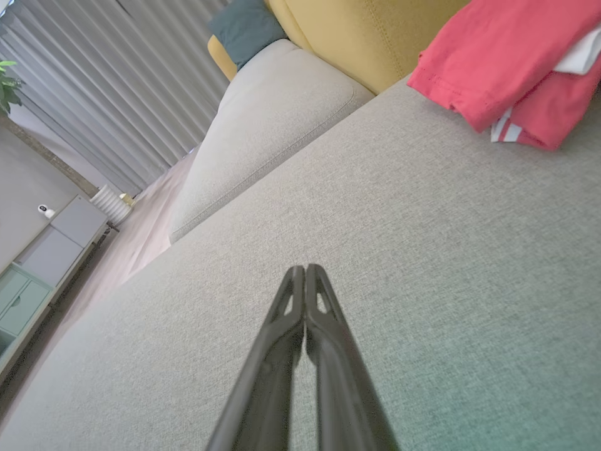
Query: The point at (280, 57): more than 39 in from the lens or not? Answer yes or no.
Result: yes
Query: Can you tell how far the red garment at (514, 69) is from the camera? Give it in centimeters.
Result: around 17.8 cm
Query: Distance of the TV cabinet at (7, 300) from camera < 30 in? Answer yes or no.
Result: no
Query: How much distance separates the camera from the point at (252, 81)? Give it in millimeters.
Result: around 1374 mm
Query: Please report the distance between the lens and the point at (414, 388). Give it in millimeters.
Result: around 139 mm
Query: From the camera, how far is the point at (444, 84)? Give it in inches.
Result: around 9.9 in
